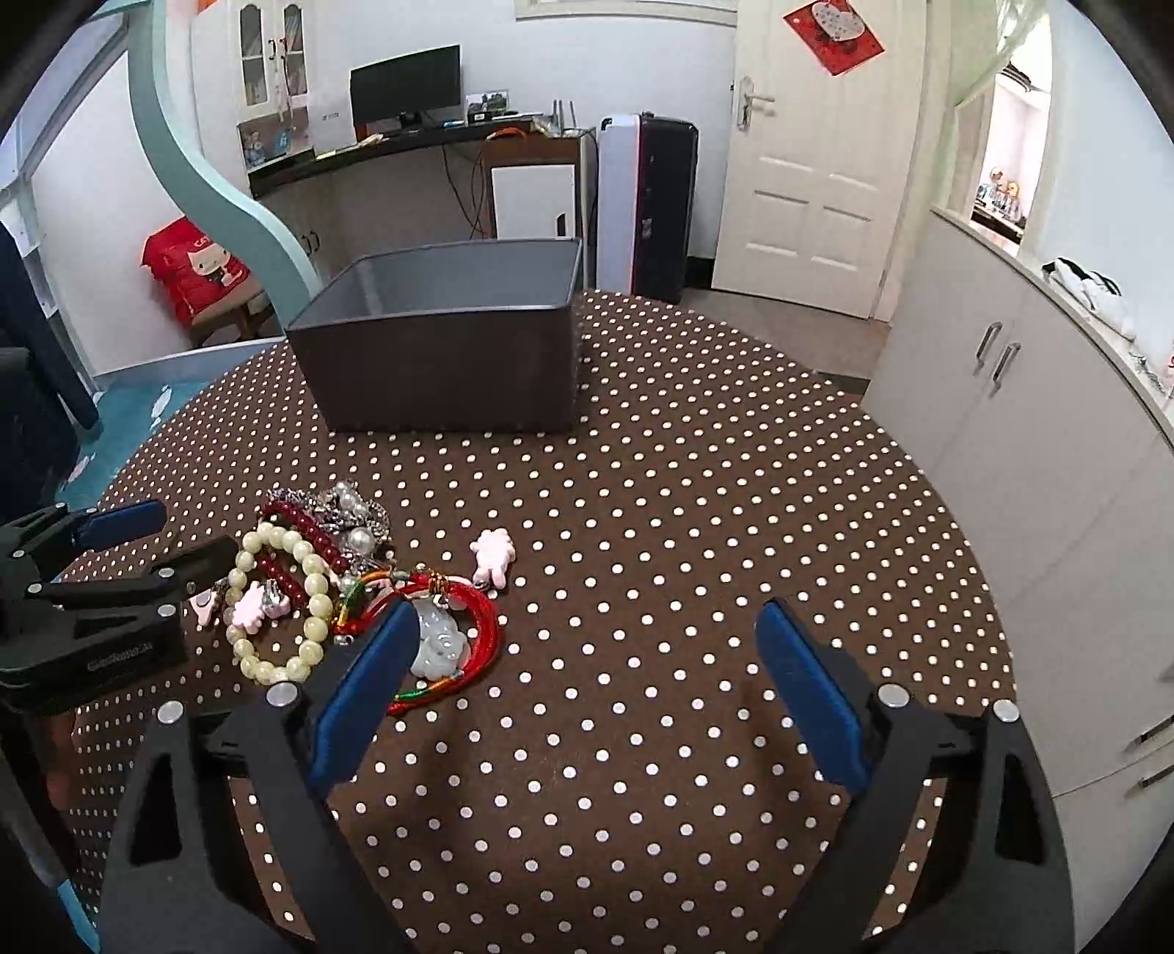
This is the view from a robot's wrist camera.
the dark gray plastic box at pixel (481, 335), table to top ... 7.0 cm
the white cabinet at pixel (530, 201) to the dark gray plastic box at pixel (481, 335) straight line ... 136.6 cm
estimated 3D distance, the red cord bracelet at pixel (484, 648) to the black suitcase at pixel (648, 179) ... 158.2 cm
